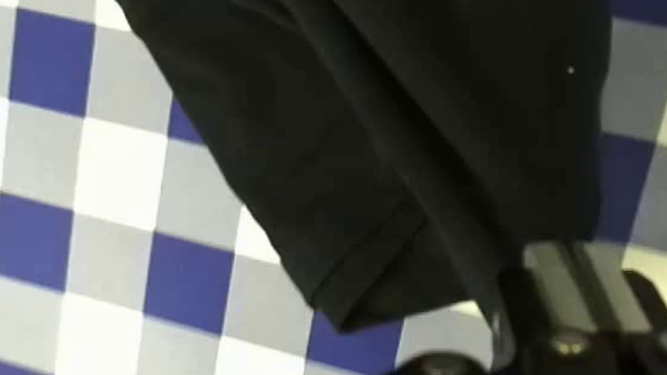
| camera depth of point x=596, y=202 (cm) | 33 |
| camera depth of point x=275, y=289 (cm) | 40 |
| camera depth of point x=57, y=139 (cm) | 42 |
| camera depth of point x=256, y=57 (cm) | 37 |
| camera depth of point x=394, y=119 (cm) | 31 |
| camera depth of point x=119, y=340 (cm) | 43 |
